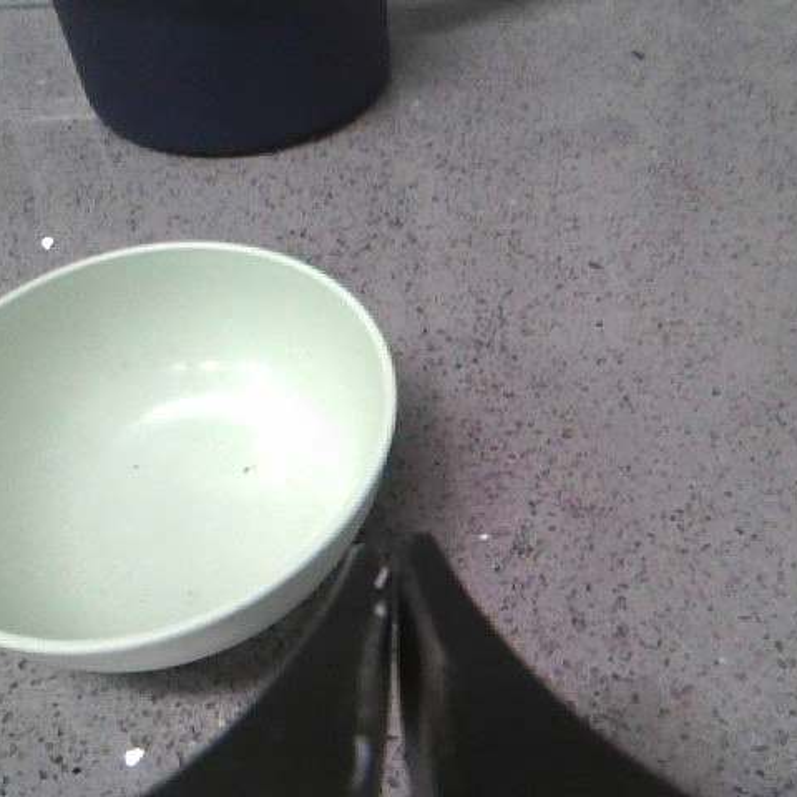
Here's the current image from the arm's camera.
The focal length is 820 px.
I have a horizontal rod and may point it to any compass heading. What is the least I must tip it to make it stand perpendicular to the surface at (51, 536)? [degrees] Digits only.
63

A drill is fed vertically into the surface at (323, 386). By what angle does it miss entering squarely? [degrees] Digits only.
69

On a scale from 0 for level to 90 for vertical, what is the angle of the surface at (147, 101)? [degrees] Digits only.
88

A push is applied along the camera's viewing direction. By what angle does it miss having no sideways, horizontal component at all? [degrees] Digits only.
40

